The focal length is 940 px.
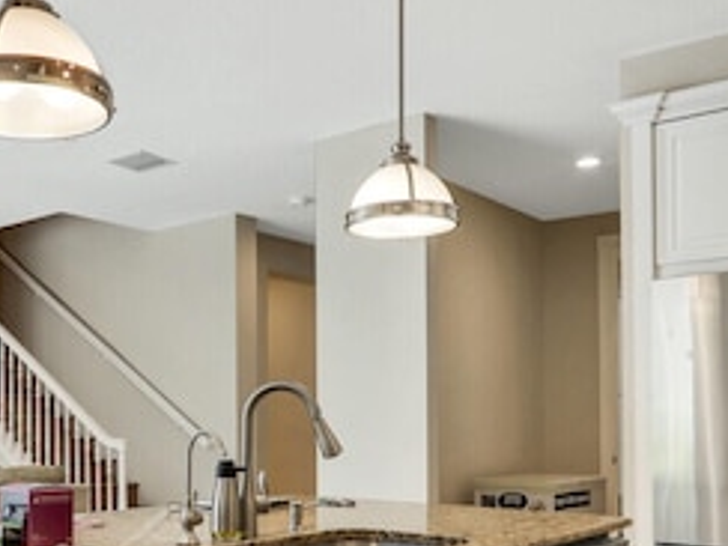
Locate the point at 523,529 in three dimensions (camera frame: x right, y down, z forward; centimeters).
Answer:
(45, 76, 290)

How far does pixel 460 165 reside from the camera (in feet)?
19.8

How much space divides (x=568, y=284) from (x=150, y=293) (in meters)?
3.20

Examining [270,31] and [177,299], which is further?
[177,299]

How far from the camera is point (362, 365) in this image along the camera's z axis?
5058 millimetres

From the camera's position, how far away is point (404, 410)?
491 centimetres

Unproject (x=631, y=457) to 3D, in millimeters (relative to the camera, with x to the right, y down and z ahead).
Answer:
(1097, 806, 4334)

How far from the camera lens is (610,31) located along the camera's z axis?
416 centimetres

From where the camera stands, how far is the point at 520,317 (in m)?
7.18

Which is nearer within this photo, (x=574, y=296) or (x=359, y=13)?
(x=359, y=13)

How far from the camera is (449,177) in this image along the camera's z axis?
628cm

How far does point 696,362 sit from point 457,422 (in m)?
2.13

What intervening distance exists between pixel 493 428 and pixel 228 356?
198cm

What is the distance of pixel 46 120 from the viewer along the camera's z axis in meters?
2.16

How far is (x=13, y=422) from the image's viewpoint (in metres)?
6.95

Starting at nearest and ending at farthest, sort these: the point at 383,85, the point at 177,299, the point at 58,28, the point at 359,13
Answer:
1. the point at 58,28
2. the point at 359,13
3. the point at 383,85
4. the point at 177,299

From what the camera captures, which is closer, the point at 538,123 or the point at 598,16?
the point at 598,16

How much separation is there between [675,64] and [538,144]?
1.31 m

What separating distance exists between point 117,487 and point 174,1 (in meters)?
3.92

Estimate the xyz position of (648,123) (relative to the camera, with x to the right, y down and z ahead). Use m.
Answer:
(1.10, -0.58, 4.32)

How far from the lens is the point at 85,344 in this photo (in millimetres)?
8018

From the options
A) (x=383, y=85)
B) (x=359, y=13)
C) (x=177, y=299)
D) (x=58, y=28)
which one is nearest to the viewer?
(x=58, y=28)

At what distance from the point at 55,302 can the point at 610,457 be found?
185 inches
